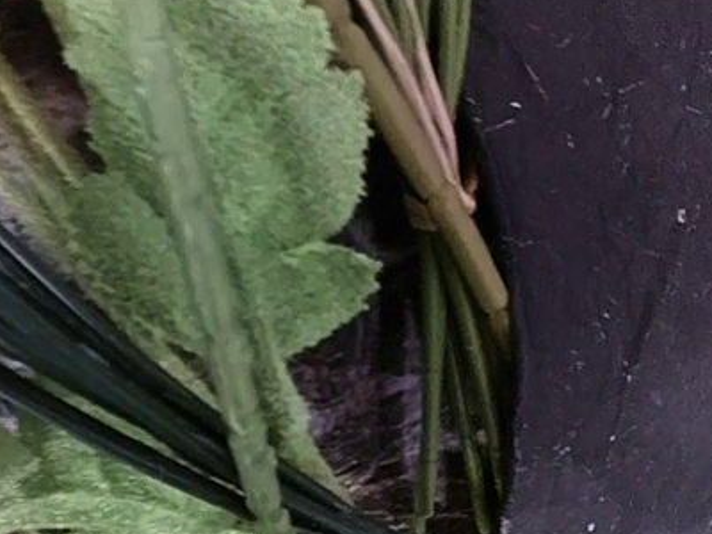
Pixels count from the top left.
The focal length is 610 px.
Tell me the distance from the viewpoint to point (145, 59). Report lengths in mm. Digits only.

64

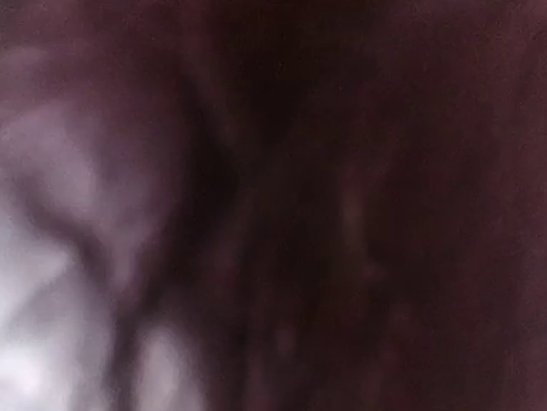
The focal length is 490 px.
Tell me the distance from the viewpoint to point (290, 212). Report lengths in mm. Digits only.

48

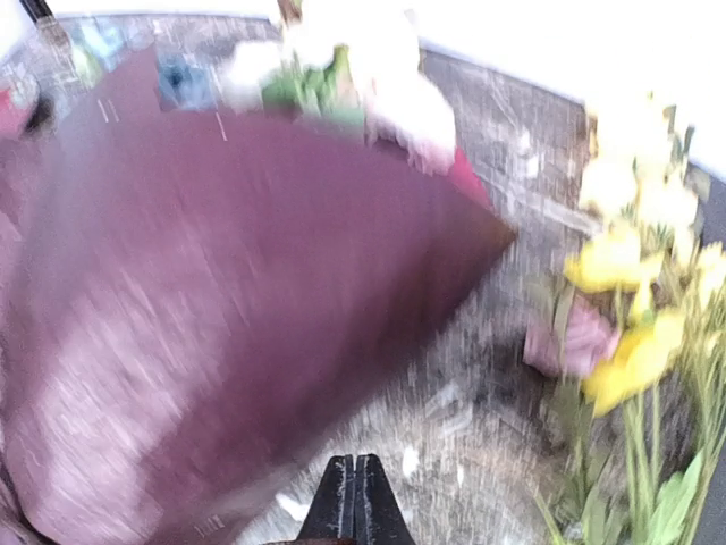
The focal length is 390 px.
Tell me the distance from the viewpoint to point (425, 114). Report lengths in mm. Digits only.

219

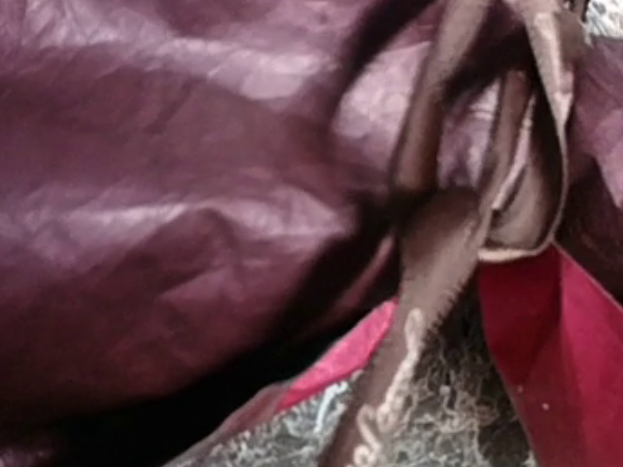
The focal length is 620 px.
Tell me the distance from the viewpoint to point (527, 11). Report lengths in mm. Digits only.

86

